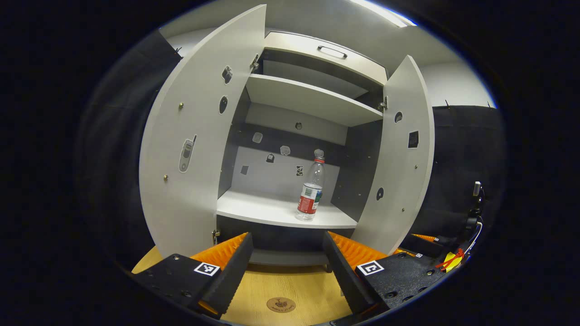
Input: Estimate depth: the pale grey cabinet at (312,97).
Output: 45.3 cm.
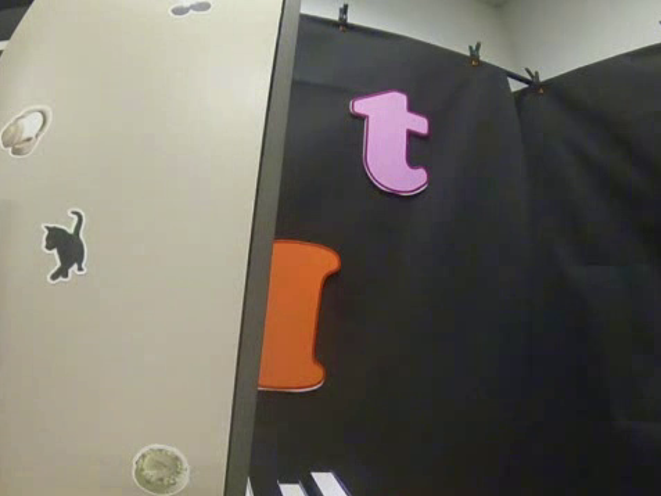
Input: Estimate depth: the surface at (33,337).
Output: 27.0 cm.
